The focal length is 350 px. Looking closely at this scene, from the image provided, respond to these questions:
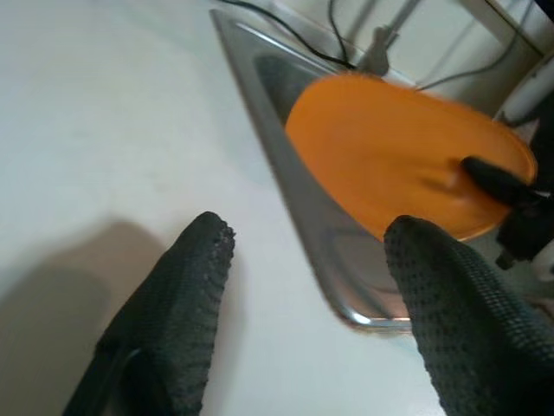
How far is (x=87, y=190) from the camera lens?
0.137m

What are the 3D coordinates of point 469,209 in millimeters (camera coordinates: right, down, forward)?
(139, 0, 252)

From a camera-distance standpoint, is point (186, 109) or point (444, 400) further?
point (186, 109)

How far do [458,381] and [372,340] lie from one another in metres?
0.104

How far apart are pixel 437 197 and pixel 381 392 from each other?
160 millimetres

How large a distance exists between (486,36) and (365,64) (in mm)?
284

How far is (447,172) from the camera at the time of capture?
0.274 metres

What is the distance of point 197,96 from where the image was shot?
0.241 m

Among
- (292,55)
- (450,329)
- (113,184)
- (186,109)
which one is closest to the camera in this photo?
(450,329)

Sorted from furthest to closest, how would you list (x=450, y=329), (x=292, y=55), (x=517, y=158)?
(x=292, y=55) > (x=517, y=158) > (x=450, y=329)

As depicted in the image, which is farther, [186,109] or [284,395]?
[186,109]

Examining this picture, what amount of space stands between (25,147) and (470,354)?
0.533 feet

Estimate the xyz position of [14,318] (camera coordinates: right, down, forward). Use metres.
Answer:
(-0.075, 0.031, 0.096)

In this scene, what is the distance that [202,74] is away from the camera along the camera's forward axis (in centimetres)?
27.4

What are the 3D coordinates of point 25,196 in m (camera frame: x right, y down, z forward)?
(-0.090, -0.005, 0.121)

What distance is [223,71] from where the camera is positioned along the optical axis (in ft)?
0.990

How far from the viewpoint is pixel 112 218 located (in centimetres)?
13.4

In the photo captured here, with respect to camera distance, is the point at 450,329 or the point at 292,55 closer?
the point at 450,329

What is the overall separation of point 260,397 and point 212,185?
103 mm

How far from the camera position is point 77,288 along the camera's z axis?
0.360 feet

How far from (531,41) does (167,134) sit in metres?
0.740

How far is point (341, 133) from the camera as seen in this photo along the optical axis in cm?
28.0

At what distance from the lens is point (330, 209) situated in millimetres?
221
